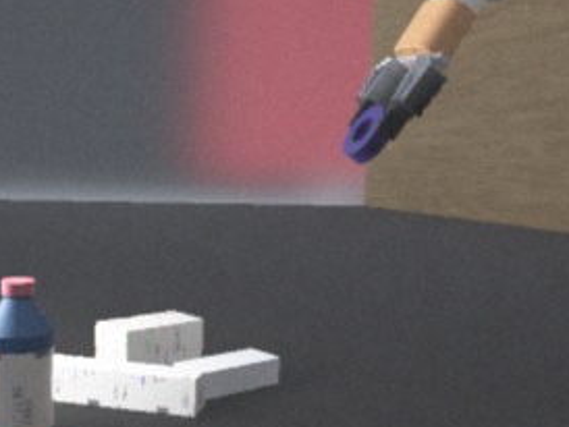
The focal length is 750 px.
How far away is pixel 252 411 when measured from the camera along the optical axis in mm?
851

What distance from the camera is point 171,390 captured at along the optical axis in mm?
825

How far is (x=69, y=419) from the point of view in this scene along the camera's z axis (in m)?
0.794

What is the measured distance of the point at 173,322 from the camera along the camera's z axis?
97.7 centimetres

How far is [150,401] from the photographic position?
83.1 centimetres

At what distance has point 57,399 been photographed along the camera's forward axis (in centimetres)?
85.2

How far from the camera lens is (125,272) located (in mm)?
1872

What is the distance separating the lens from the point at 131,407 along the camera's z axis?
0.835m

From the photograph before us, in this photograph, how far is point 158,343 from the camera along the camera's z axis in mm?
952
